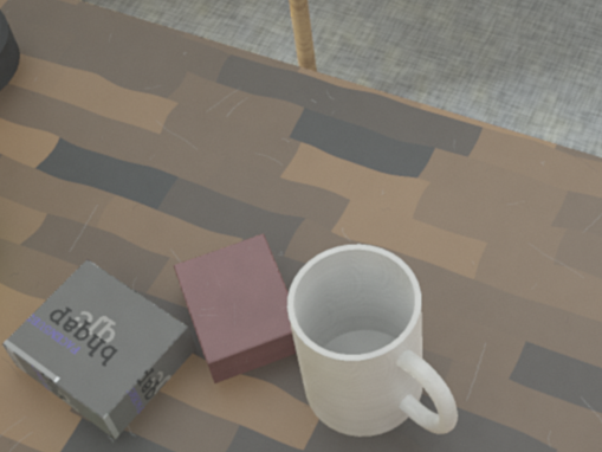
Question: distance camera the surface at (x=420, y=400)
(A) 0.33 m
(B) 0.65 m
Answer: B

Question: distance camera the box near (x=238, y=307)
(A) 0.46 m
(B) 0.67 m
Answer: B

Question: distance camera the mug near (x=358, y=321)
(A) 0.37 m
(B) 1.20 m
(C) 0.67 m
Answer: C

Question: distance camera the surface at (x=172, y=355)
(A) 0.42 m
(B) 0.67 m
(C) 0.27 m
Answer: B

